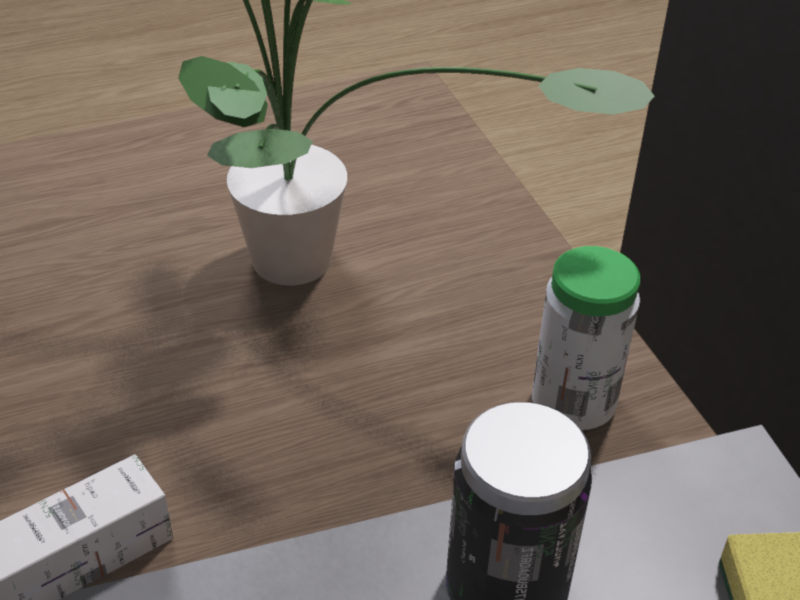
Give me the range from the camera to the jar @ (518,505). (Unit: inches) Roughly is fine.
~24 in.

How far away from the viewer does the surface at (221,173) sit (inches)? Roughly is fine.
~40 in.

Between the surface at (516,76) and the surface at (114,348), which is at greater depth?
The surface at (114,348).

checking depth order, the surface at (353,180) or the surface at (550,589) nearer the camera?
The surface at (550,589).

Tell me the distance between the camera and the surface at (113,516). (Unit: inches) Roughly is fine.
~27 in.

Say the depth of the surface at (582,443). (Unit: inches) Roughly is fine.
~25 in.

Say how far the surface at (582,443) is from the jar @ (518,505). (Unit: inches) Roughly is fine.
~2 in.

